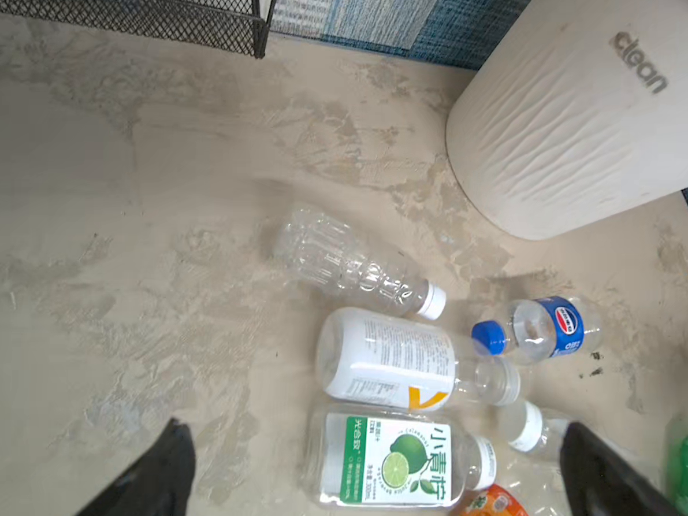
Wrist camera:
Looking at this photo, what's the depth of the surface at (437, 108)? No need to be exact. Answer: about 49 centimetres
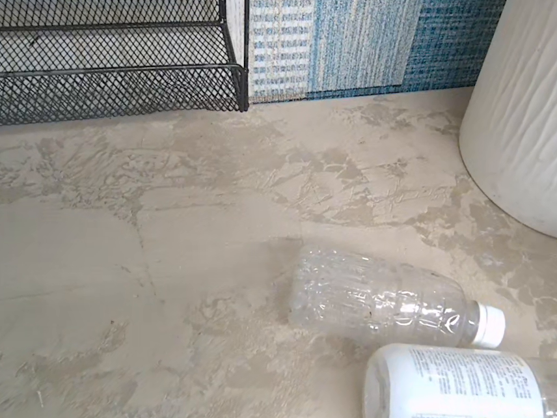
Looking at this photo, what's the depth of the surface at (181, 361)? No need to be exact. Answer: about 33 centimetres
